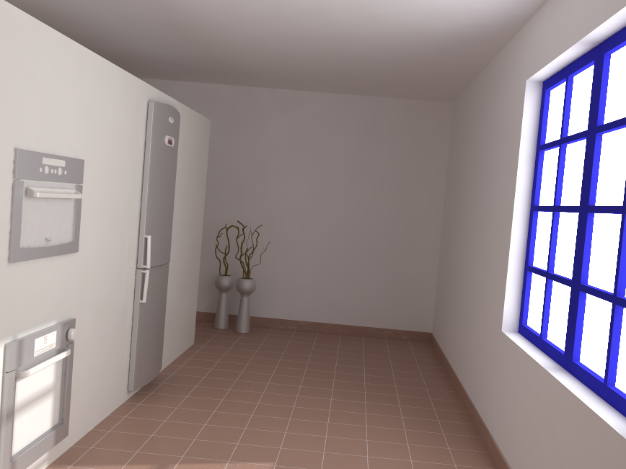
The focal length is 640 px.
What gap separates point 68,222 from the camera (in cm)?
305

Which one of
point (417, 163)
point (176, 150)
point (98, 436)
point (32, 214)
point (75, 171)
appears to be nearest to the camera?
point (32, 214)

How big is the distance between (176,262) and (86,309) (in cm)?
162

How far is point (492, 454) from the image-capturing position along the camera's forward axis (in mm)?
3551

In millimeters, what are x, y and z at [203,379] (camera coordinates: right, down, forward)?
(-797, 1058, 4696)

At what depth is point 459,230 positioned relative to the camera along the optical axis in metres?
5.47

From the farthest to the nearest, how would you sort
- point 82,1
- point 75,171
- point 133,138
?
point 82,1 → point 133,138 → point 75,171

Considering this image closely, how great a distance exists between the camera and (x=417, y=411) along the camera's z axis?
4.33 meters

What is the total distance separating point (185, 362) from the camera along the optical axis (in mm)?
5112

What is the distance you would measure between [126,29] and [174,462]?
3.11 meters

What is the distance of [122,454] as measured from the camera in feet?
10.7

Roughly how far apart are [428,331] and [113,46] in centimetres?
406

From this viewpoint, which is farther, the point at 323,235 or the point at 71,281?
the point at 323,235

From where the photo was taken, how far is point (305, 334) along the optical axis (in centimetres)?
654

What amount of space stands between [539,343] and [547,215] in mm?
780

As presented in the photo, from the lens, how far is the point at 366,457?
3.46 m

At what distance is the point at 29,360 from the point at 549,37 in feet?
9.41

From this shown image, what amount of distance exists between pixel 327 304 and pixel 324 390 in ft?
6.93

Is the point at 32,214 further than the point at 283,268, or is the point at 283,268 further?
the point at 283,268

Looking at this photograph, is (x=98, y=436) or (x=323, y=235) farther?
(x=323, y=235)

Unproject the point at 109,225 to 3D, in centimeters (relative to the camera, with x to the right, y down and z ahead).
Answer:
(-112, -5, 357)

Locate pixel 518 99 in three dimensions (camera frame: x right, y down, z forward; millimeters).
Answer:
(1207, -798, 3727)

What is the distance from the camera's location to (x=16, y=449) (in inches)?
108
